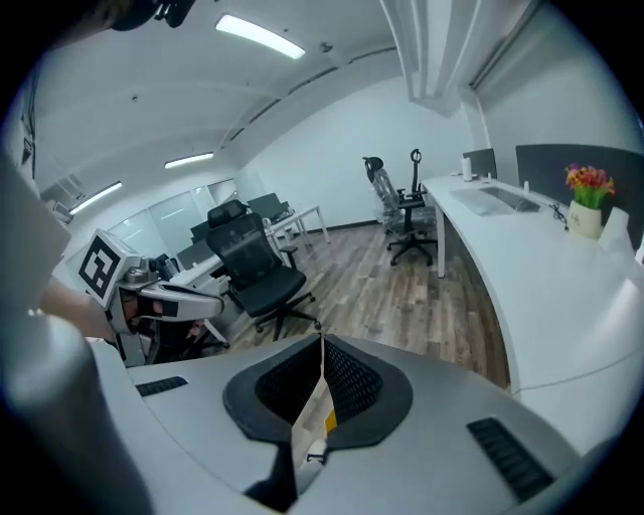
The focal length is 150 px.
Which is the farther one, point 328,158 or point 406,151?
point 328,158

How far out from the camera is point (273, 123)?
270.4cm

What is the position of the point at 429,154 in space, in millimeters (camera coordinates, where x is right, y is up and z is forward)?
(1668, 1664, 1824)

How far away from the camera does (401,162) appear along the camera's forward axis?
2114 millimetres

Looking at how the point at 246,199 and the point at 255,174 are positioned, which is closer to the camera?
the point at 255,174

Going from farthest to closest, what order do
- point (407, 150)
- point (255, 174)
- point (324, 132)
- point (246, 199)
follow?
point (246, 199) > point (255, 174) > point (324, 132) > point (407, 150)

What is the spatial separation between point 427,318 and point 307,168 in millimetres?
3322

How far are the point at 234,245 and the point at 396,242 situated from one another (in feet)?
5.86

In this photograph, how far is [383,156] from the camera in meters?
2.21

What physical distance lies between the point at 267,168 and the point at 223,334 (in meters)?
3.75

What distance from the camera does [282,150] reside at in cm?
299.2

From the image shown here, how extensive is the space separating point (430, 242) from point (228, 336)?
249.0 cm

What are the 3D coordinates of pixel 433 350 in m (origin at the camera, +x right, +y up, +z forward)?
(0.656, -0.540, 0.712)

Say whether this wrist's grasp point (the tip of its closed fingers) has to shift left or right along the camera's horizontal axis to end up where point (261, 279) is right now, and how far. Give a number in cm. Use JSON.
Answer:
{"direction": "left", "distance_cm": 55.0}

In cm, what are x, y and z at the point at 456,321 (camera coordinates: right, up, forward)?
(89.4, -41.2, 78.9)

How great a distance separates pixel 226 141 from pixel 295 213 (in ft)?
12.58

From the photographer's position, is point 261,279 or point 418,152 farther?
point 418,152

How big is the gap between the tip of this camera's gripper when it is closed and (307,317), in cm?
119.4

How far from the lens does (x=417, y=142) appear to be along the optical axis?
5.988ft

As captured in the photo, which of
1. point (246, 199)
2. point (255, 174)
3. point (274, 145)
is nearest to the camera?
point (274, 145)

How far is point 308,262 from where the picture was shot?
244.1 cm

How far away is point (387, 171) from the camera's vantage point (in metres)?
2.31

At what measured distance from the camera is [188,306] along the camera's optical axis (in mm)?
142

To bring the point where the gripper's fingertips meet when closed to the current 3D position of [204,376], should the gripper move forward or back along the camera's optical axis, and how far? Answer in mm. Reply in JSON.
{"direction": "back", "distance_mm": 63}

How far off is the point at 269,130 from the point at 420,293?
14.049 feet

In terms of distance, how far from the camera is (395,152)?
2075 mm

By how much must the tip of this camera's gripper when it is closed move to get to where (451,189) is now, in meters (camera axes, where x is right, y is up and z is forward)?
(0.882, 0.535, 0.697)
